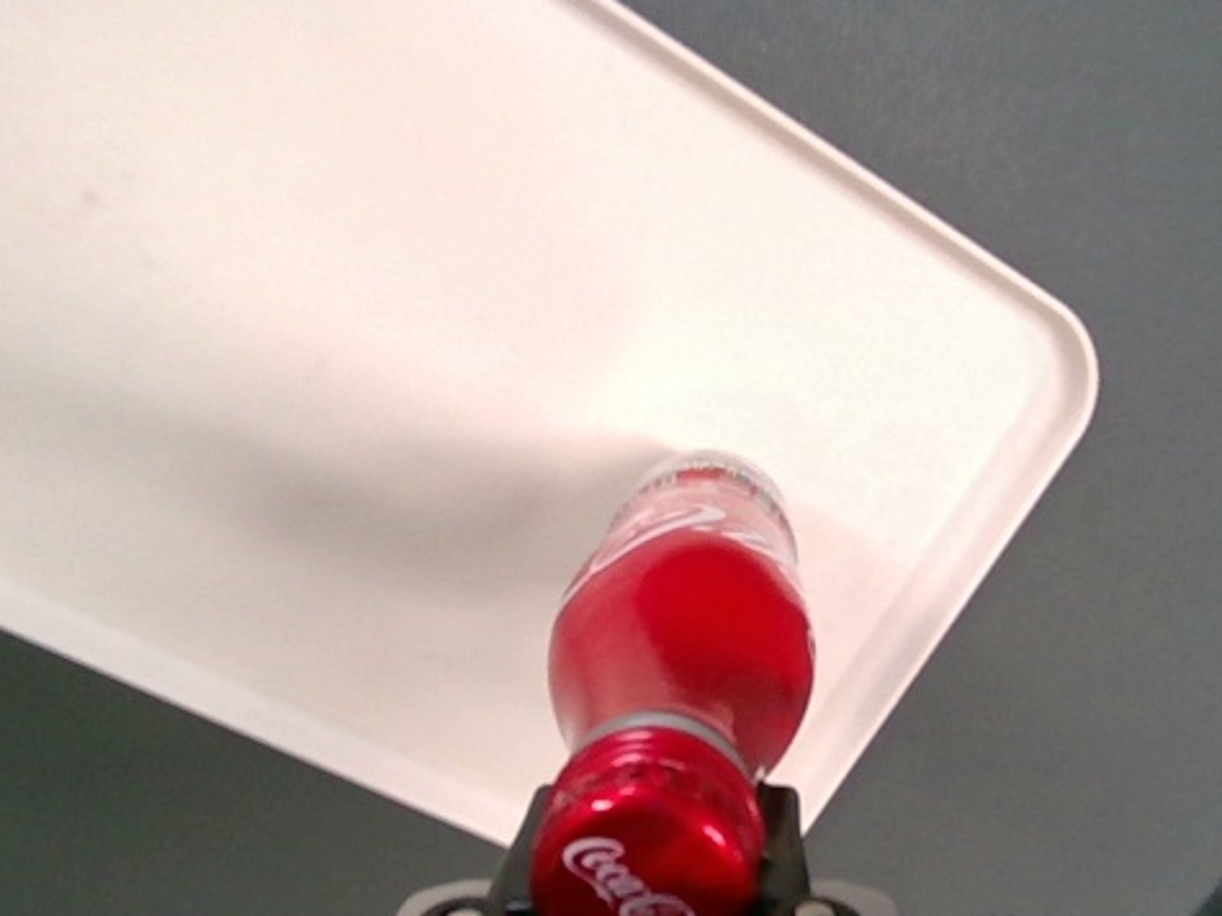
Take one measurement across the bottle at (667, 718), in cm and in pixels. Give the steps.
Real size ≈ 3.9 cm
Opposite edges: (557, 710), (796, 729)
Apparent size = √((796 - 557)² + (729 - 710)²) = 240 px
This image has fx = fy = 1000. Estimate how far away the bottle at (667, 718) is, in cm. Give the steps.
Depth = focal length × real size / apparent size = 1000 × 3.9 / 240 = 16.2 cm
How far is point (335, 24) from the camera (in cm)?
26.5
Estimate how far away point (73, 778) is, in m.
0.319
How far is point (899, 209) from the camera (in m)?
0.295
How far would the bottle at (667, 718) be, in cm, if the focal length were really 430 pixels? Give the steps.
Depth = focal length × real size / apparent size = 430 × 3.9 / 240 = 7.0 cm
